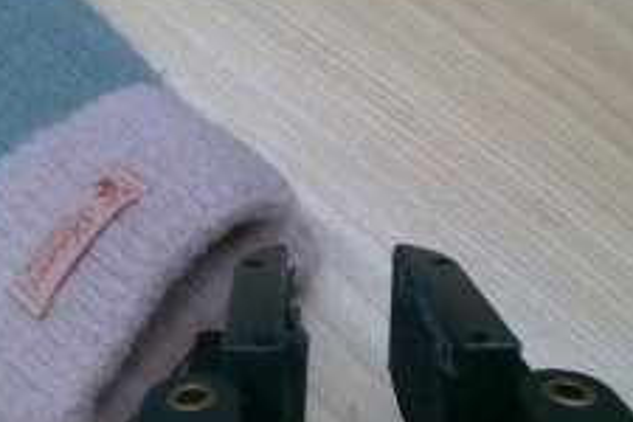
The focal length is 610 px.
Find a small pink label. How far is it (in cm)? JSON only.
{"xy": [116, 189], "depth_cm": 11.9}
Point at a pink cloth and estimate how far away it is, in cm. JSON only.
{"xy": [29, 386], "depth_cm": 11.1}
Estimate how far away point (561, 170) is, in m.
0.175
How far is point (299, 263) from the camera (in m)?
0.157
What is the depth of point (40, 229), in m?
0.119
